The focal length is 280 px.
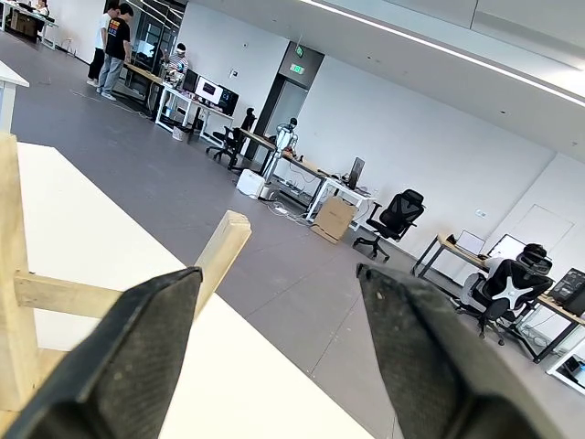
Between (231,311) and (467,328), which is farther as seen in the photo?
(231,311)

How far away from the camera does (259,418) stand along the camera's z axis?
340 mm

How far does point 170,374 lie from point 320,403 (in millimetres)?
377

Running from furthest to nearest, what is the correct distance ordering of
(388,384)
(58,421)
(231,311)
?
(231,311) → (388,384) → (58,421)

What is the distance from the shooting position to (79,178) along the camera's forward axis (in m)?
0.627

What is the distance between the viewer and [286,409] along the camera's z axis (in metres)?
0.366

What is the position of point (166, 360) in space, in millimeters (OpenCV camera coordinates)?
(-32, 31, 74)

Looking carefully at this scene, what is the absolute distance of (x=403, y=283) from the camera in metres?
0.073

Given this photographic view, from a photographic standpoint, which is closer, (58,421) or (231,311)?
(58,421)

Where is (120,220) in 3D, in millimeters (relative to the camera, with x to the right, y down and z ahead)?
(-331, -48, 552)

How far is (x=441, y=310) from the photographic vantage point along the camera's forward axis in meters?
0.063

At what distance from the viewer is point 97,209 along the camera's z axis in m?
0.554

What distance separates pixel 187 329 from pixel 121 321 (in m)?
0.031

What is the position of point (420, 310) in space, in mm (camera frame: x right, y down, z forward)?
(30, 15, 64)

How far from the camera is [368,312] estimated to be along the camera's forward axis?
0.092 meters

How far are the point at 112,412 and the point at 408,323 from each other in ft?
0.215

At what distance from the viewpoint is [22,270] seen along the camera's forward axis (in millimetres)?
182

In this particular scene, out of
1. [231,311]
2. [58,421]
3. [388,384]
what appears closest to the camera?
[58,421]

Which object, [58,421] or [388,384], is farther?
[388,384]

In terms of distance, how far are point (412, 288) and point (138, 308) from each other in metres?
0.066

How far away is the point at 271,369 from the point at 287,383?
0.098ft

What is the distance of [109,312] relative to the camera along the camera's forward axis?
2.56 inches

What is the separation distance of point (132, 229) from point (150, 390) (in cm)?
55.8
